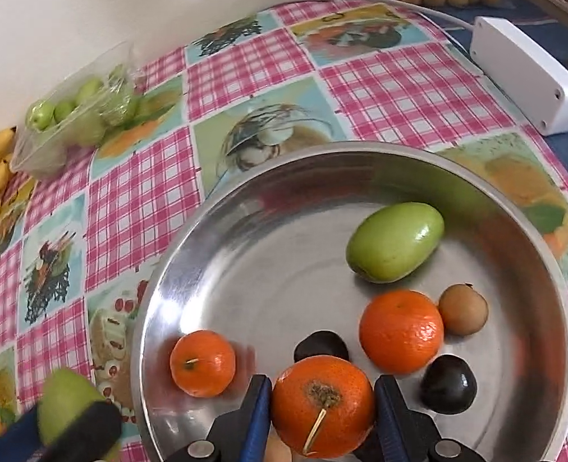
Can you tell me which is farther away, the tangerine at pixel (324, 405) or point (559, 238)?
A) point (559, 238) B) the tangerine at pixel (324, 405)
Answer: A) point (559, 238)
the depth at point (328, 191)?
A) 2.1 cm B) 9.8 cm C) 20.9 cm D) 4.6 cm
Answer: C) 20.9 cm
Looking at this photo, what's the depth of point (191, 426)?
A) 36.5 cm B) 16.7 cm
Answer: B) 16.7 cm
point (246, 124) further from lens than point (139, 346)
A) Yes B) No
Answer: A) Yes
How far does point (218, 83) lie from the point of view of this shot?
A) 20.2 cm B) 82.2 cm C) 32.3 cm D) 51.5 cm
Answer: C) 32.3 cm
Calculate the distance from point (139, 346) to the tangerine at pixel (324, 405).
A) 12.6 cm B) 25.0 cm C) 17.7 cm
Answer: A) 12.6 cm
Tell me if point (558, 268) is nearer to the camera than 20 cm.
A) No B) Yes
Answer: B) Yes
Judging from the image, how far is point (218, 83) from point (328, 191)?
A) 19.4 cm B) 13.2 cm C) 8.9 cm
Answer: A) 19.4 cm
